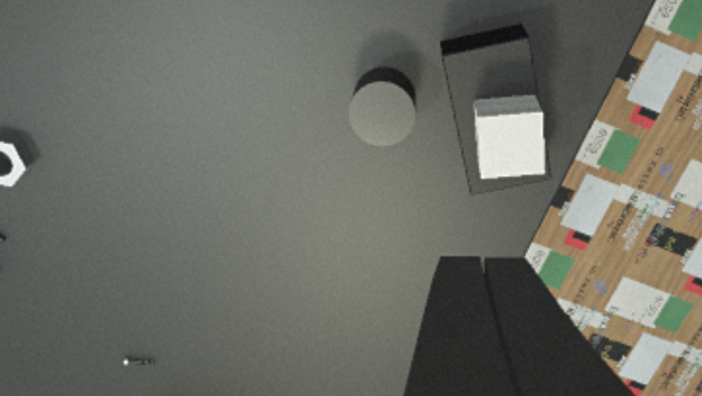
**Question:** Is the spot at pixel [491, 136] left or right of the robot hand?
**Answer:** right

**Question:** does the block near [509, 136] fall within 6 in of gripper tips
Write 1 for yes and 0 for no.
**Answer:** 0

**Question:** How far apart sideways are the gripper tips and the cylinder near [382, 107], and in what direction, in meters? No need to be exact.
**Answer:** left: 0.03

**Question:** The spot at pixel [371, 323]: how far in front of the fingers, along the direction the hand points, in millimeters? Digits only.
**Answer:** 333

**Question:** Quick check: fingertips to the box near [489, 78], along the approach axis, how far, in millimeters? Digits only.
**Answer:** 293

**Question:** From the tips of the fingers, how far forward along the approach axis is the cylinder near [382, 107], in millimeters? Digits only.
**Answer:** 297

